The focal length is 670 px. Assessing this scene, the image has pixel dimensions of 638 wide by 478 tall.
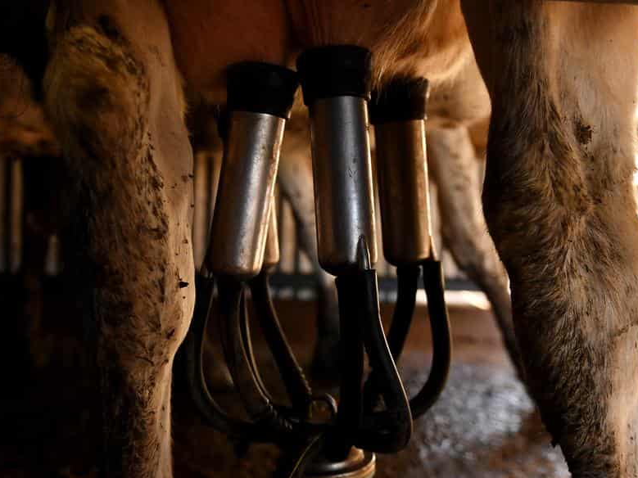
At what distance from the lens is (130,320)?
1.14 m

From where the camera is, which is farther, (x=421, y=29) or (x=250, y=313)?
(x=250, y=313)

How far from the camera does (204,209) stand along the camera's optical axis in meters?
5.79

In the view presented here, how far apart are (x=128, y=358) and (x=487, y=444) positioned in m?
1.41

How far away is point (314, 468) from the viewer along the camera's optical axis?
1233 millimetres

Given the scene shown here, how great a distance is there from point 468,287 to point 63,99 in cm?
486

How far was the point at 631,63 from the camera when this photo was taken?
1.12 meters

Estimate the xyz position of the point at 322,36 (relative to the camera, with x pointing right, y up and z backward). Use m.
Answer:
(0.01, 0.36, -1.18)

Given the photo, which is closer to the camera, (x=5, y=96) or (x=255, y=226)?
(x=255, y=226)

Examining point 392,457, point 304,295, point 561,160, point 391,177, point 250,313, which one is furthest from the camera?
point 304,295

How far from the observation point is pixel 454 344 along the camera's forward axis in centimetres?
380

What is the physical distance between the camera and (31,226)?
3.29 metres

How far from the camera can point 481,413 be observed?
2484 millimetres

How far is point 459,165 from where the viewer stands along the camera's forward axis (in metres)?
2.66

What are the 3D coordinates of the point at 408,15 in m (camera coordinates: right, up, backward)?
(0.16, 0.39, -1.17)

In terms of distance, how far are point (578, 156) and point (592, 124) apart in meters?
0.06

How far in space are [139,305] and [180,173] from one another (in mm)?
244

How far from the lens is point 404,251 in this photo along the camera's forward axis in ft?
4.40

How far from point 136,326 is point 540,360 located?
677 mm

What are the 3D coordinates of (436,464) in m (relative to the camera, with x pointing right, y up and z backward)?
(0.35, -0.67, -1.99)

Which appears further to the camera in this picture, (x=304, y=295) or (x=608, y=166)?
(x=304, y=295)

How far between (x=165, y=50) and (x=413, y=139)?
1.69ft

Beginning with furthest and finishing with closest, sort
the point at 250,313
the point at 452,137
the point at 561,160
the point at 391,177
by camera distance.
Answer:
the point at 250,313 → the point at 452,137 → the point at 391,177 → the point at 561,160
